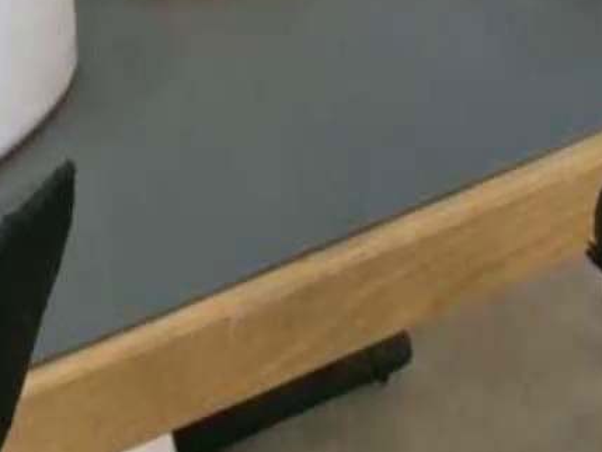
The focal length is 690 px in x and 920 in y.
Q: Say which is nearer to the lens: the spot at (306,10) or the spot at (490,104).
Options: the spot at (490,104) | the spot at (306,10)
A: the spot at (490,104)
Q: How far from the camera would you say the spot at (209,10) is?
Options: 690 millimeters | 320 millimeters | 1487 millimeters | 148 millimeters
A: 320 millimeters
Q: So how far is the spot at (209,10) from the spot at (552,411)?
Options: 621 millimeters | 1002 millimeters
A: 1002 millimeters
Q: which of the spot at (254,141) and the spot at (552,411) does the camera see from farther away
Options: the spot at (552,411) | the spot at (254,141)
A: the spot at (552,411)
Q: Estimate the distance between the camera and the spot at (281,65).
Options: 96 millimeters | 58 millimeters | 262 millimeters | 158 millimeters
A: 262 millimeters
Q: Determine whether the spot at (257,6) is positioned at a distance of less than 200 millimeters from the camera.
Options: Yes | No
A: No
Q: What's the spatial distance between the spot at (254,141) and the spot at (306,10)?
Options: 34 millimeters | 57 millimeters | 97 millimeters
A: 97 millimeters
